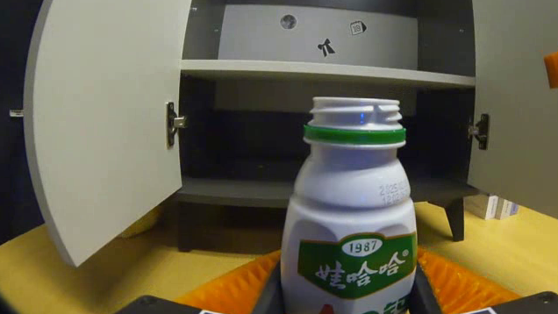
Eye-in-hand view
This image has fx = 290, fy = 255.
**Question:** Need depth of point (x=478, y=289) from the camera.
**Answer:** 8.2 cm

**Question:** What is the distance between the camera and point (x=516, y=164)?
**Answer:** 28.1 cm

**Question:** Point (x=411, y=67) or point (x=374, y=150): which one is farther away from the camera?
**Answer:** point (x=411, y=67)

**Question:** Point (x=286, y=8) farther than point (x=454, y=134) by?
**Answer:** 14.4 cm

